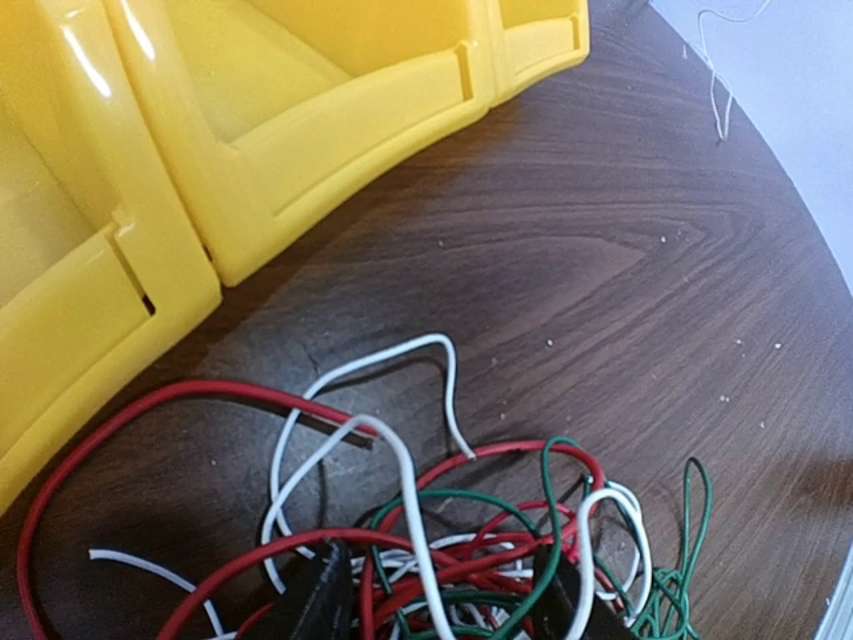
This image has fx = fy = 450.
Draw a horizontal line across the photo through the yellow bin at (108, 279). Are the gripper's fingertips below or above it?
below
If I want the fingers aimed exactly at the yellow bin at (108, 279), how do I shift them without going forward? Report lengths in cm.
left: 6.2 cm, then up: 6.8 cm
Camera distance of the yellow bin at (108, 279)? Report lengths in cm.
6.7 cm
